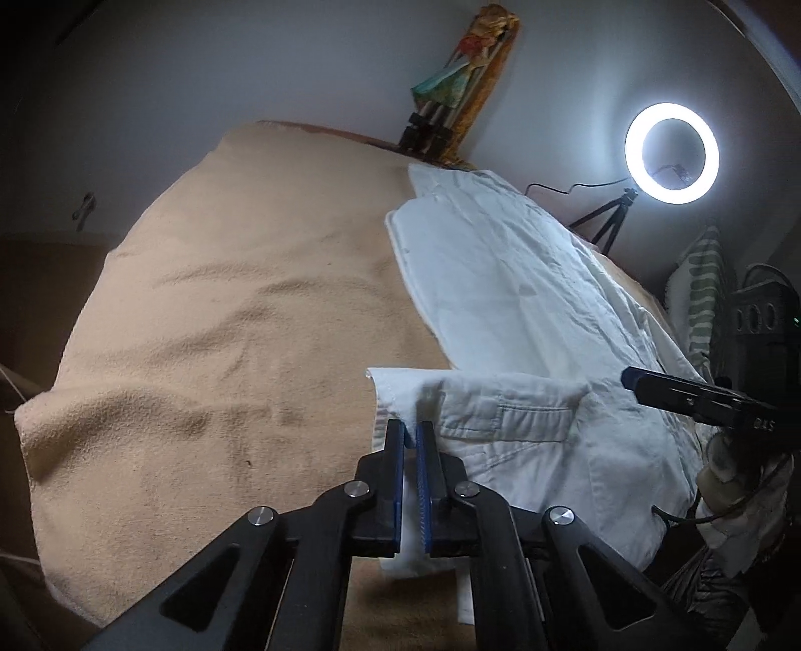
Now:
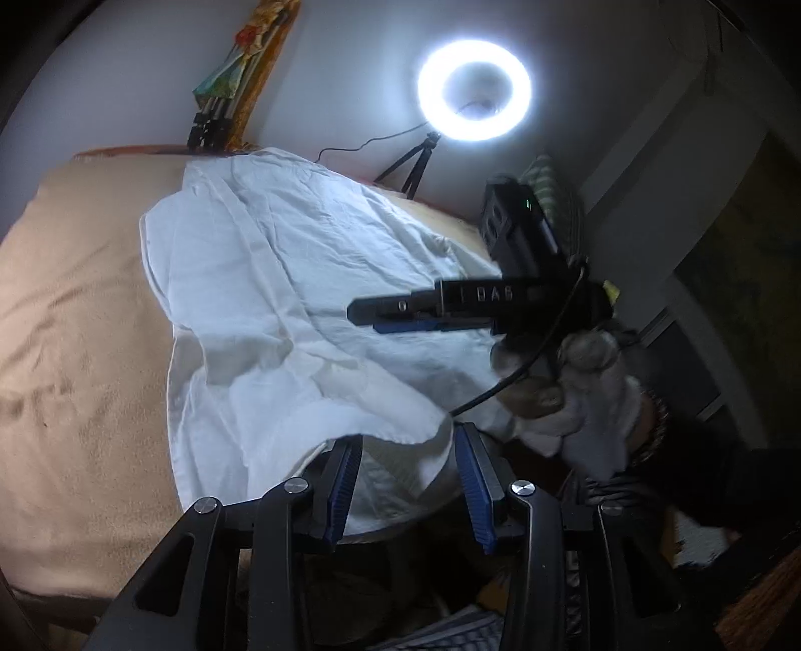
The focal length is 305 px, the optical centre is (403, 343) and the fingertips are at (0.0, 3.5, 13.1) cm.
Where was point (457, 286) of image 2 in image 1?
[746, 411]
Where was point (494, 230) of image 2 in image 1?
[754, 327]
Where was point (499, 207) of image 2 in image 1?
[775, 312]
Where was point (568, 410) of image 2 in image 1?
[743, 517]
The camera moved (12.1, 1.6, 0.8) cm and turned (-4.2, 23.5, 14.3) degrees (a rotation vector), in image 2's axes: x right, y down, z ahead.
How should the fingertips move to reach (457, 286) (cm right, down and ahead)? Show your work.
In image 1: (746, 411)
Lens distortion: too large to triangulate
Depth ≈ 15.3 cm
Right of the camera = (x − centre x) × depth ÷ focal length = (457 − 403) × 15.3 ÷ 305 = 2.7 cm
Down from the camera = (y − centre y) × depth ÷ focal length = (286 − 343) × 15.3 ÷ 305 = -2.9 cm
Offset = (right, down, depth) − fingertips = (2.7, -2.9, 15.3) − (0.0, 3.5, 13.1) = (2.7, -6.4, 2.2) cm
Would the fingertips close on that exact spot? no
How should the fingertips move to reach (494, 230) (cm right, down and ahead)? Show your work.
In image 1: (754, 327)
Lens distortion: too large to triangulate
Depth ≈ 21.6 cm
Right of the camera ≈ 7.0 cm
Down from the camera ≈ -8.7 cm
Offset = (right, down, depth) − fingertips = (7.0, -8.7, 21.6) − (0.0, 3.5, 13.1) = (7.0, -12.2, 8.5) cm
Would the fingertips close on that exact spot? no
